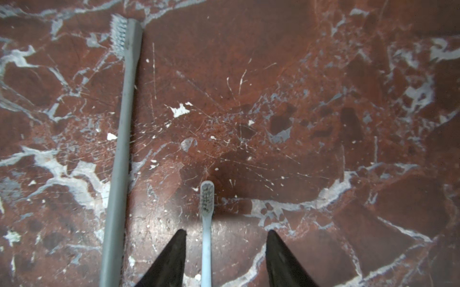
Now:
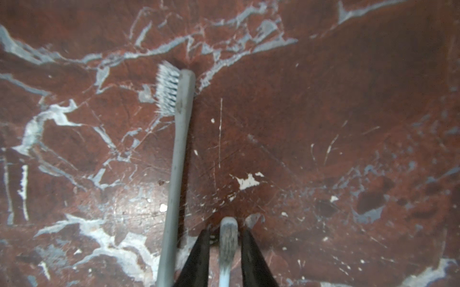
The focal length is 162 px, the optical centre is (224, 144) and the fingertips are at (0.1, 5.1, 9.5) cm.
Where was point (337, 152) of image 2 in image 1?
[247, 83]
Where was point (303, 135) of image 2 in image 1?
[220, 71]
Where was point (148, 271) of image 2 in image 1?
[98, 198]
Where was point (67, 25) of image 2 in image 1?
out of view
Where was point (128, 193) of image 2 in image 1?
[79, 124]
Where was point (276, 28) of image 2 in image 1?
out of view
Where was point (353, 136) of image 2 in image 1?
[258, 71]
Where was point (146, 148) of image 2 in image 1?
[94, 84]
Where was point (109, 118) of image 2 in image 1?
[62, 60]
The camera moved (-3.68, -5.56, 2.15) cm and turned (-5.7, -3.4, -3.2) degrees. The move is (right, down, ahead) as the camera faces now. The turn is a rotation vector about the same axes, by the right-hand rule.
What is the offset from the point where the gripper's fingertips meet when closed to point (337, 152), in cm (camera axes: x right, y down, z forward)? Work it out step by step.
Match in image 1: (247, 83)
Lens distortion: small
Corrected for the turn = (247, 83) rotated by (5.7, 3.4, 3.2) degrees = (262, 65)
Shift in y = 65 - 152 = -87 px
Pixels from centre = 65 - 144 = -79 px
Depth = (focal length * move down - pixels from centre * move ahead) / shift = (162 * (-5.56) - (-79) * 2.15) / (-87) = (-900.72 - (-169.85)) / (-87) = -730.87 / (-87) = 8.4 cm
Right of the camera = (x - centre x) * depth / focal length = (337 - 224) * 8.4 / 162 = 5.9 cm
Down from the camera = (y - centre y) * depth / focal length = (152 - 144) * 8.4 / 162 = 0.4 cm
From the fingertips = (right, down, depth) - fingertips = (5.9, 0.4, 8.4) - (0.1, 5.1, 9.5) = (5.8, -4.7, -1.1) cm
Would closing now pinch that exact spot? no
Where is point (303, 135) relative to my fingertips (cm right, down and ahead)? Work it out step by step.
Match in image 1: (220, 71)
Lens distortion: small
Corrected for the turn = (220, 71) rotated by (5.7, 3.4, 3.2) degrees = (234, 51)
Shift in y = 51 - 135 = -84 px
Pixels from centre = 51 - 144 = -93 px
Depth = (focal length * move down - pixels from centre * move ahead) / shift = (162 * (-5.56) - (-93) * 2.15) / (-84) = (-900.72 - (-199.95)) / (-84) = -700.77 / (-84) = 8.3 cm
Right of the camera = (x - centre x) * depth / focal length = (303 - 224) * 8.3 / 162 = 4.0 cm
Down from the camera = (y - centre y) * depth / focal length = (135 - 144) * 8.3 / 162 = -0.5 cm
From the fingertips = (right, down, depth) - fingertips = (4.0, -0.5, 8.3) - (0.1, 5.1, 9.5) = (3.9, -5.6, -1.2) cm
Would closing now pinch that exact spot? no
